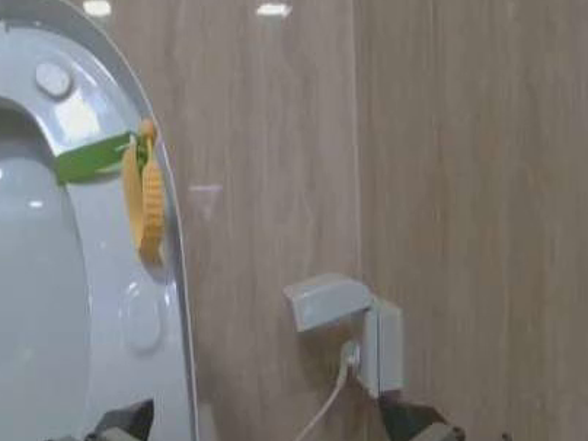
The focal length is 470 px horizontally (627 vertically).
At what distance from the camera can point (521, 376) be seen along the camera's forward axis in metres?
0.410

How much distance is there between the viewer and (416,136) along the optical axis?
590 mm

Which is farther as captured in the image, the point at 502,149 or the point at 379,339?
the point at 379,339

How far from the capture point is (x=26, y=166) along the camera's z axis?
45.2 centimetres

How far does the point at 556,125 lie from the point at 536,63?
0.146 feet

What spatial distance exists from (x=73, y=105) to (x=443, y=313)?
417 mm

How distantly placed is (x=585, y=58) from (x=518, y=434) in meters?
0.230

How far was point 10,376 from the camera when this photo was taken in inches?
16.42

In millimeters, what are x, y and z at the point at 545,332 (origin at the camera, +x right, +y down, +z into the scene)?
(196, 67, 383)

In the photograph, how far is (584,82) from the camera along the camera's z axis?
34.6 cm

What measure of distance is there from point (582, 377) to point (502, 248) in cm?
11.1

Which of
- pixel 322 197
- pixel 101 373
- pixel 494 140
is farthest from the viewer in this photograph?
pixel 322 197

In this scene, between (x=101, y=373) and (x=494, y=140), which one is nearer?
(x=101, y=373)

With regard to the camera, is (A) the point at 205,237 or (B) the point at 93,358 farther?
(A) the point at 205,237

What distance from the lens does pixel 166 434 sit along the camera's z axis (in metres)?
0.336

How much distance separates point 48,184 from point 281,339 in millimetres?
368

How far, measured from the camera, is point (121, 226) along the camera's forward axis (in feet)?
1.314

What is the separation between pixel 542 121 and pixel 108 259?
358 mm

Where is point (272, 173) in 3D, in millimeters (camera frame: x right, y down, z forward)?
(-34, -53, 722)

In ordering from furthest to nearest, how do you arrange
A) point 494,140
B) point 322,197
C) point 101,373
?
1. point 322,197
2. point 494,140
3. point 101,373

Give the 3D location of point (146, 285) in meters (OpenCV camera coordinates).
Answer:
(-0.121, 0.040, 0.375)

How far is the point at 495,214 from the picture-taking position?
17.46 inches

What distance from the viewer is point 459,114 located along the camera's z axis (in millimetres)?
500
